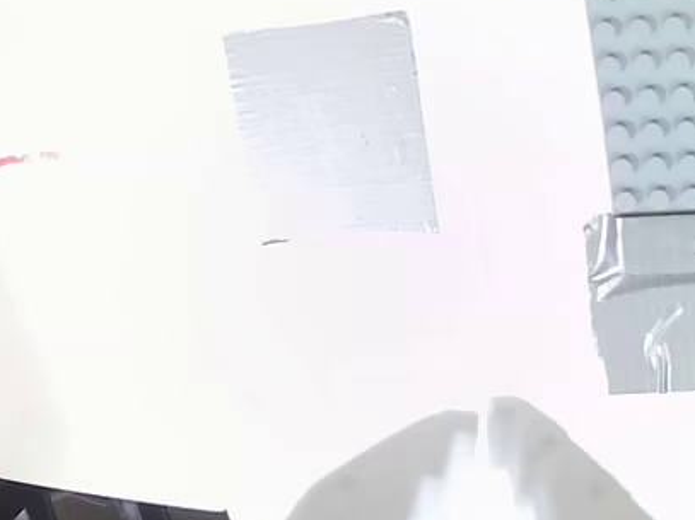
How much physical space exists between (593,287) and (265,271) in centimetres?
9.2

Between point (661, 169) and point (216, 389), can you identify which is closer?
point (661, 169)

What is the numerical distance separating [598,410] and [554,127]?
77 mm

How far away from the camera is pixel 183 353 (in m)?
0.287

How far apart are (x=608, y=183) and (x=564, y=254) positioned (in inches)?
0.87

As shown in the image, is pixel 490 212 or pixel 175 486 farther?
pixel 175 486

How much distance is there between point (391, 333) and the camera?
252 millimetres

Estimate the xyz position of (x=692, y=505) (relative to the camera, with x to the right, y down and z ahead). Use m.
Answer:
(0.096, 0.070, 0.236)

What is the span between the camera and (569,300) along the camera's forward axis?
22.7 centimetres

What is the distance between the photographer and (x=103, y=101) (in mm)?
262

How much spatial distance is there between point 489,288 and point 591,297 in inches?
1.06

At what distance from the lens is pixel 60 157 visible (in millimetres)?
277

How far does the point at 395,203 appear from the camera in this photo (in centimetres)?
23.6

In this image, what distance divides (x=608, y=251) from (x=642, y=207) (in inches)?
0.57

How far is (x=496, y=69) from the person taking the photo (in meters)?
0.212

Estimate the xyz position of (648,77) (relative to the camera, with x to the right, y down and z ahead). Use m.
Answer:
(0.068, -0.041, 0.197)

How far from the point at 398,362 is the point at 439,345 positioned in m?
0.014

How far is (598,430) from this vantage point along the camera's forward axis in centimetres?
23.8

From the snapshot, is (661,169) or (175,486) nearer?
(661,169)

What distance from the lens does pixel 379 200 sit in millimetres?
238

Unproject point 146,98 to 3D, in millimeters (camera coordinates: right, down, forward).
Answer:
(-58, -46, 255)
